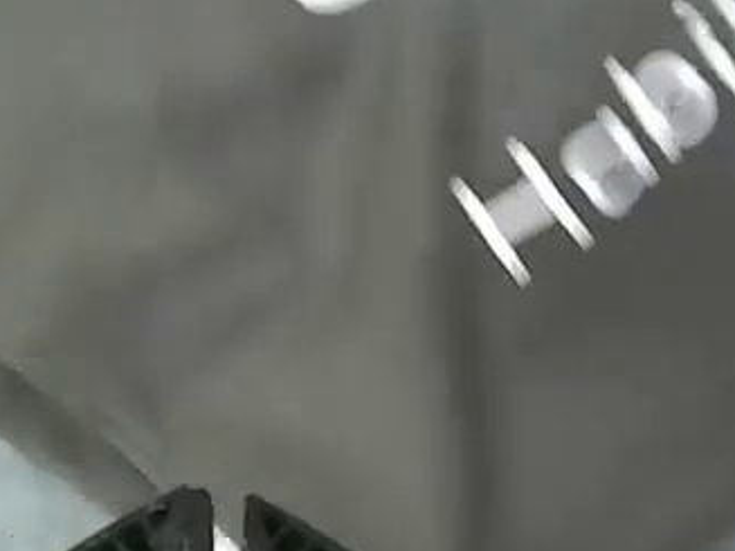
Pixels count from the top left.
Operator: How far is the point at (189, 367) from me, looking through this camera in cm?
Robot: Roughly 20.8 centimetres.
Operator: At what distance from the camera does the point at (252, 91) appear in cm?
Robot: Roughly 19.4 centimetres.
Operator: At what distance from the camera does the point at (520, 106) appear in cm?
Robot: Roughly 20.1 centimetres.
